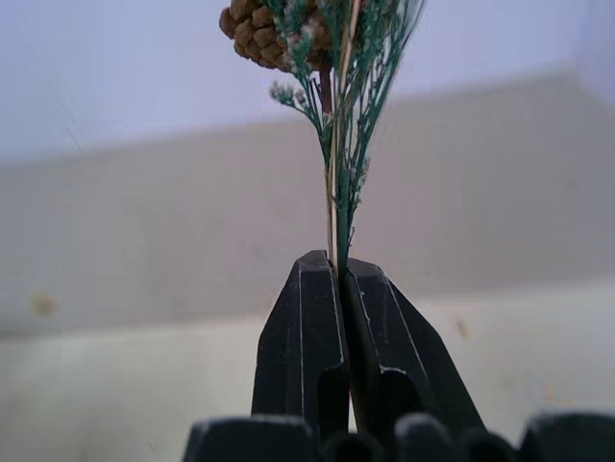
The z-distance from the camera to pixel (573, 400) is 9.4 inches.
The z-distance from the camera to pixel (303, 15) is 3.4 inches.
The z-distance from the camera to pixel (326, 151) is 3.6 inches.
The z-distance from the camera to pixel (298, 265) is 3.4 inches.
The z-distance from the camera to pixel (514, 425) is 9.2 inches.
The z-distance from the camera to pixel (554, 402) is 9.4 inches.
